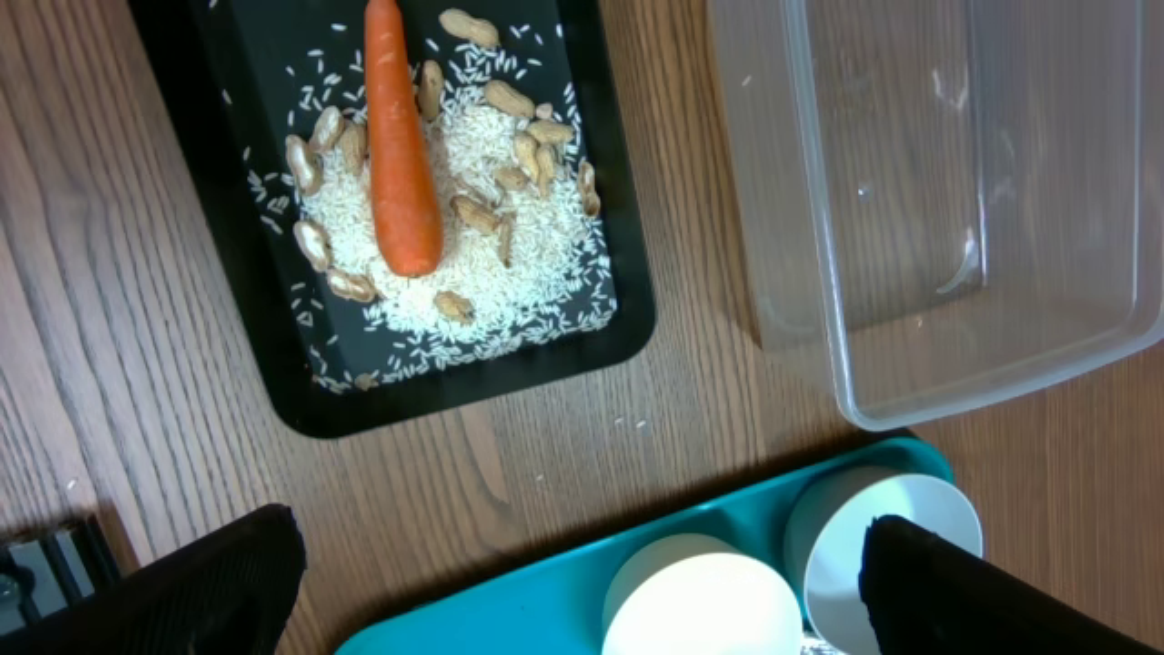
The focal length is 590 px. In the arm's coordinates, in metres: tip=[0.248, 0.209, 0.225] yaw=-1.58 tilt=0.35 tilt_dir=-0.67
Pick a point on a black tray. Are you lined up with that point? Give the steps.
Black tray: pixel (195, 51)
Going straight down, the gripper lands at: (488, 315)
Gap right in the picture ≈ -0.128 m
Gap up in the picture ≈ 0.123 m
Picture right, in the arm's axes = (cos(yaw), sin(yaw)) = (cos(-1.58), sin(-1.58)) = (-0.009, -1.000)
Picture up, in the arm's axes = (-sin(yaw), cos(yaw)) = (1.000, -0.009)
Move = gap right × picture right + gap up × picture up = -0.128 × (-0.009, -1.000) + 0.123 × (1.000, -0.009) = (0.124, 0.127) m
Target = tip + move = (0.248, 0.209) + (0.124, 0.127) = (0.372, 0.336) m
Distance to move = √(0.124² + 0.127²) = 0.177 m
Lined up (within 0.02 m)? 0.177 ≥ 0.02, so no
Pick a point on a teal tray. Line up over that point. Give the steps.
Teal tray: pixel (531, 612)
Going straight down, the gripper lands at: (488, 315)
Gap right in the picture ≈ 0.023 m
Gap up in the picture ≈ -0.181 m
Picture right, in the arm's axes = (cos(yaw), sin(yaw)) = (cos(-1.58), sin(-1.58)) = (-0.009, -1.000)
Picture up, in the arm's axes = (-sin(yaw), cos(yaw)) = (1.000, -0.009)
Move = gap right × picture right + gap up × picture up = 0.023 × (-0.009, -1.000) + (-0.181) × (1.000, -0.009) = (-0.181, -0.021) m
Target = tip + move = (0.248, 0.209) + (-0.181, -0.021) = (0.067, 0.188) m
Distance to move = √((-0.181)² + (-0.021)²) = 0.182 m
Lined up before moving (within 0.02 m)? 0.182 ≥ 0.02, so no
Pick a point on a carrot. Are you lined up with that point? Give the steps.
Carrot: pixel (406, 208)
Going straight down, the gripper lands at: (488, 315)
Gap right in the picture ≈ -0.038 m
Gap up in the picture ≈ 0.055 m
Picture right, in the arm's axes = (cos(yaw), sin(yaw)) = (cos(-1.58), sin(-1.58)) = (-0.009, -1.000)
Picture up, in the arm's axes = (-sin(yaw), cos(yaw)) = (1.000, -0.009)
Move = gap right × picture right + gap up × picture up = -0.038 × (-0.009, -1.000) + 0.055 × (1.000, -0.009) = (0.055, 0.038) m
Target = tip + move = (0.248, 0.209) + (0.055, 0.038) = (0.303, 0.247) m
Distance to move = √(0.055² + 0.038²) = 0.067 m
Lined up (within 0.02 m)? 0.067 ≥ 0.02, so no
